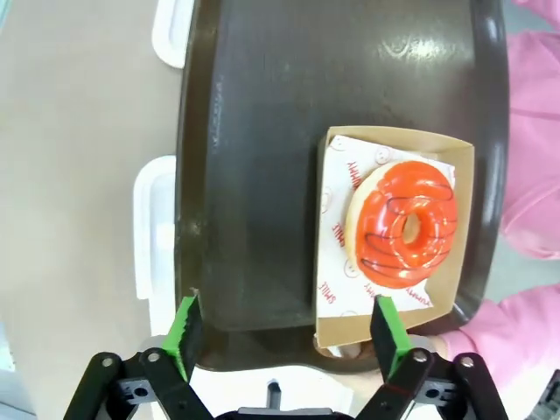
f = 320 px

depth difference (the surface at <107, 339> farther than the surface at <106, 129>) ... 5.2 centimeters
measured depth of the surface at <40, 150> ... 32.0 centimeters
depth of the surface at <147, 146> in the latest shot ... 36.1 centimeters
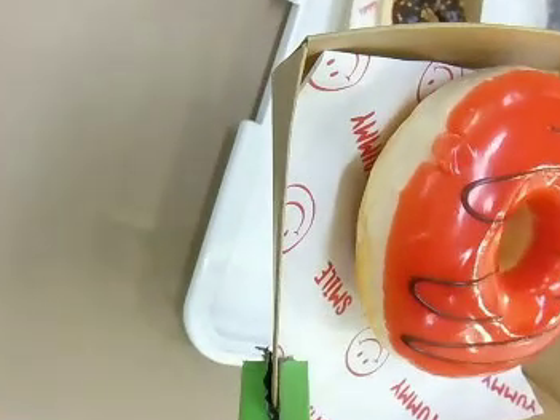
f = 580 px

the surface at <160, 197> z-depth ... 41.5 centimeters
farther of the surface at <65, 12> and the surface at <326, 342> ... the surface at <65, 12>
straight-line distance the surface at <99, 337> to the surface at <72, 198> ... 10.6 centimeters
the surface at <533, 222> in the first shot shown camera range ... 36.1 centimeters
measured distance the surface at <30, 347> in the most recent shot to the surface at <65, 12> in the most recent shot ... 23.7 centimeters
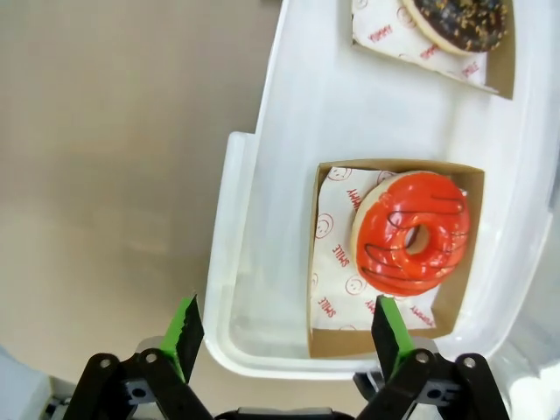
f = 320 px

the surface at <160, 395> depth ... 7.5 centimeters
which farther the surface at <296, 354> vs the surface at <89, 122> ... the surface at <296, 354>
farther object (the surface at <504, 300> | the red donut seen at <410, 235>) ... the surface at <504, 300>
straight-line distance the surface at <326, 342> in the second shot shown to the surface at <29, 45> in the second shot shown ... 29.5 centimeters
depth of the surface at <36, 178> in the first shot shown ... 32.6 centimeters
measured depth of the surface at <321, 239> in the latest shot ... 22.4 centimeters
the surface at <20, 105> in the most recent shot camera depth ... 18.1 centimeters
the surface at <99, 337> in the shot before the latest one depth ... 40.7 centimeters
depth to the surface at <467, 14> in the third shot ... 16.1 centimeters
